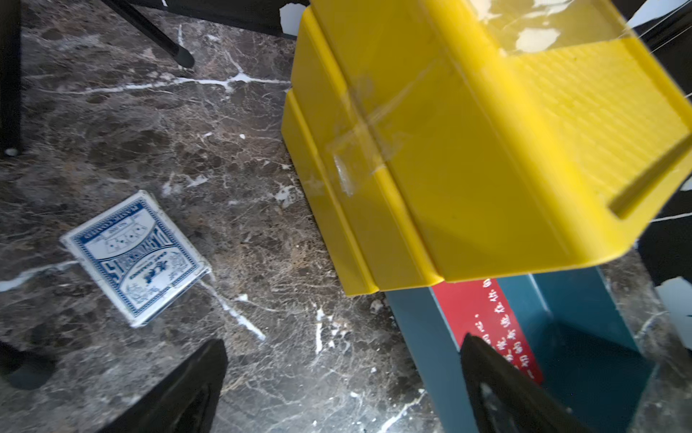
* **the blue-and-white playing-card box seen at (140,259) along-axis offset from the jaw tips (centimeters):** 10.3
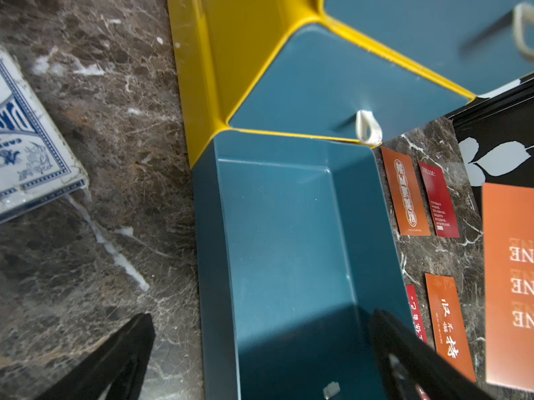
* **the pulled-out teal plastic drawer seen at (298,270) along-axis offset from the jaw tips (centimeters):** 10.4
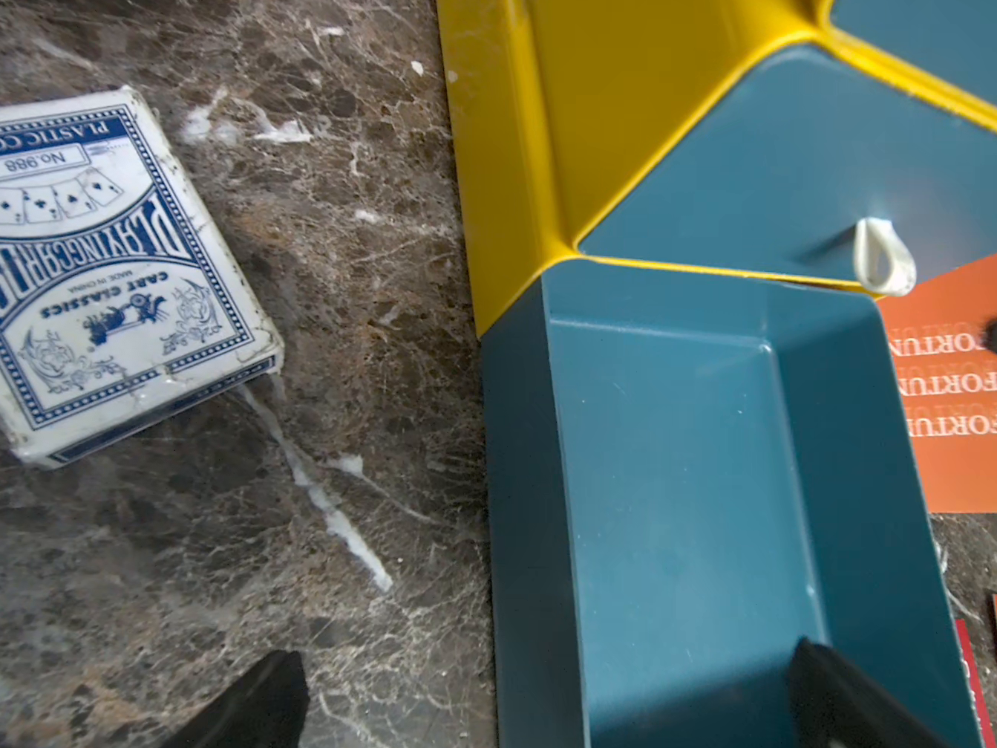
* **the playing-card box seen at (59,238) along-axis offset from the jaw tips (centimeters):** 7.9
